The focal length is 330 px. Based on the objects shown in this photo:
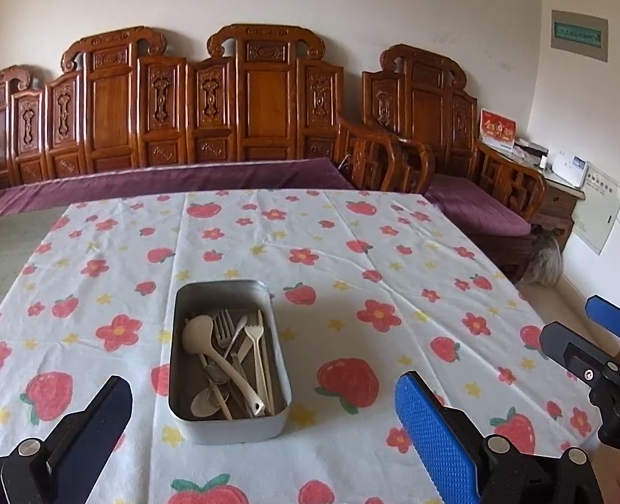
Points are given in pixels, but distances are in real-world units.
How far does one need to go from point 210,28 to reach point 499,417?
1.625m

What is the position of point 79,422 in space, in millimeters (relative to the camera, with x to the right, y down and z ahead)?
(-63, 47, 66)

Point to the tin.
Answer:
(179, 348)

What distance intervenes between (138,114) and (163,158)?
0.782 feet

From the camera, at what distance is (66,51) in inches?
38.76

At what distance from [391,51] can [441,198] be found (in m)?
0.793

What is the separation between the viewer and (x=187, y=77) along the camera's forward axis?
1.220 metres

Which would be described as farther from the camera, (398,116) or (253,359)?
(398,116)

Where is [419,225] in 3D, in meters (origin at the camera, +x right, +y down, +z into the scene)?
(0.275, -0.070, 0.789)

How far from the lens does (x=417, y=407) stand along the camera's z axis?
0.096 metres

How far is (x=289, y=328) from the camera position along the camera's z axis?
0.446m

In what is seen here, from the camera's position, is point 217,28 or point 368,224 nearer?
point 368,224

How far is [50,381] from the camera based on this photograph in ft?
0.973

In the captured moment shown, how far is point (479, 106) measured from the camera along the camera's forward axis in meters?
1.618

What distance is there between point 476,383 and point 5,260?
91.2cm

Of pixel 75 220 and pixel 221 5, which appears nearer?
pixel 75 220

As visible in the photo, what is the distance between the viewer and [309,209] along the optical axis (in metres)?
0.776

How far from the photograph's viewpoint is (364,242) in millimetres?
674
